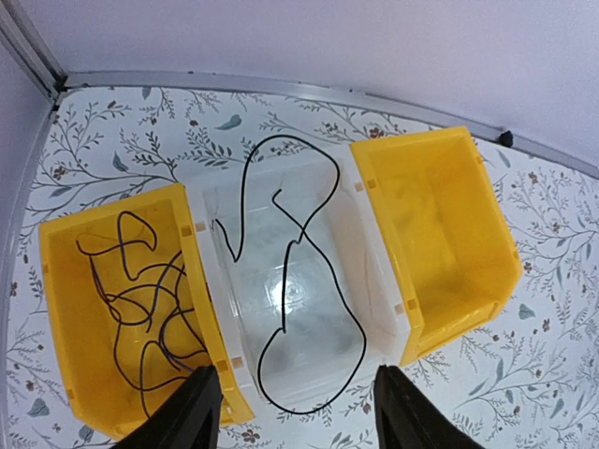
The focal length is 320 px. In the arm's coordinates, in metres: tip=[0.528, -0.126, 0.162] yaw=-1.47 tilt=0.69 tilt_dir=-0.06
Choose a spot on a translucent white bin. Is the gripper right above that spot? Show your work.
Translucent white bin: pixel (311, 360)
Going straight down, the gripper lands at: (271, 328)
Error right in the image: about 0.033 m
Error up in the image: about -0.029 m
Image right, in the arm's axes = (cos(yaw), sin(yaw)) = (cos(-1.47), sin(-1.47)) = (0.101, -0.995)
Image up, in the arm's axes = (-sin(yaw), cos(yaw)) = (0.995, 0.101)
Move = error right * image right + error up * image up = 0.033 * (0.101, -0.995) + (-0.029) * (0.995, 0.101) = (-0.026, -0.036) m
Goal = tip + move = (0.528, -0.126) + (-0.026, -0.036) = (0.502, -0.162) m
Length of the move = sqrt((-0.026)^2 + (-0.036)^2) = 0.044 m
Lined up (within 0.02 m)? 0.044 >= 0.02, so no
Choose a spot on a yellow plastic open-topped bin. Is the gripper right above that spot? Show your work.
Yellow plastic open-topped bin: pixel (452, 253)
Going straight down, the gripper lands at: (271, 328)
Error right in the image: about 0.180 m
Error up in the image: about 0.065 m
Image right, in the arm's axes = (cos(yaw), sin(yaw)) = (cos(-1.47), sin(-1.47)) = (0.101, -0.995)
Image up, in the arm's axes = (-sin(yaw), cos(yaw)) = (0.995, 0.101)
Move = error right * image right + error up * image up = 0.180 * (0.101, -0.995) + 0.065 * (0.995, 0.101) = (0.083, -0.173) m
Goal = tip + move = (0.528, -0.126) + (0.083, -0.173) = (0.611, -0.299) m
Length of the move = sqrt(0.083^2 + (-0.173)^2) = 0.192 m
Lined up (within 0.02 m)? 0.192 >= 0.02, so no
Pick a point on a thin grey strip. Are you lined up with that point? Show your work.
Thin grey strip: pixel (207, 81)
Going straight down, the gripper lands at: (271, 328)
Error right in the image: about -0.078 m
Error up in the image: about 0.261 m
Image right, in the arm's axes = (cos(yaw), sin(yaw)) = (cos(-1.47), sin(-1.47)) = (0.101, -0.995)
Image up, in the arm's axes = (-sin(yaw), cos(yaw)) = (0.995, 0.101)
Move = error right * image right + error up * image up = -0.078 * (0.101, -0.995) + 0.261 * (0.995, 0.101) = (0.252, 0.104) m
Goal = tip + move = (0.528, -0.126) + (0.252, 0.104) = (0.780, -0.022) m
Length of the move = sqrt(0.252^2 + 0.104^2) = 0.273 m
Lined up (within 0.02 m)? 0.273 >= 0.02, so no
